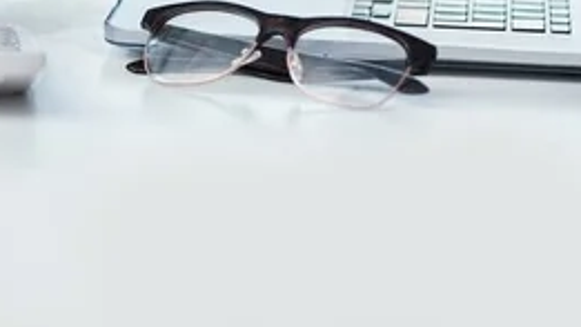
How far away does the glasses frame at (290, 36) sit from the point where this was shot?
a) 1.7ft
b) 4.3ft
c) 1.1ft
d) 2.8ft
b
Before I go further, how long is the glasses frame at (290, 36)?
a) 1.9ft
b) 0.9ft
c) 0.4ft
c
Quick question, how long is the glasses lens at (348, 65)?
0.2ft
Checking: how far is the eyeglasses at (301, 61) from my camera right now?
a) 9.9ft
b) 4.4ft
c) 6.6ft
b
